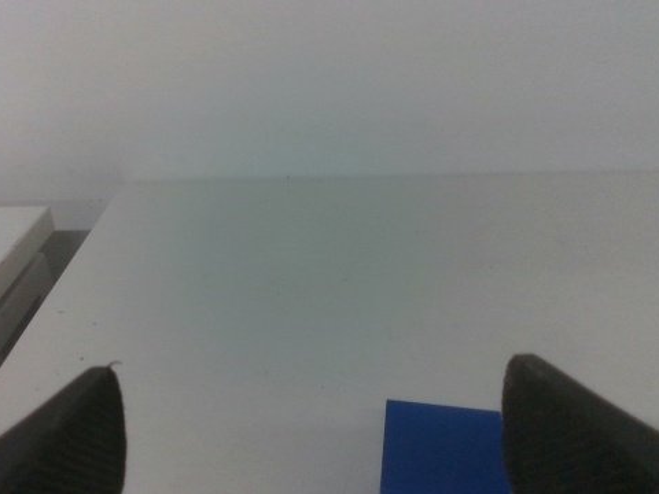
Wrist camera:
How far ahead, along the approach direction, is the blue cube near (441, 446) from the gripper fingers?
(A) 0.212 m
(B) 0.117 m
(B)
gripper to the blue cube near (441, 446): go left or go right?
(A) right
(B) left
(A)
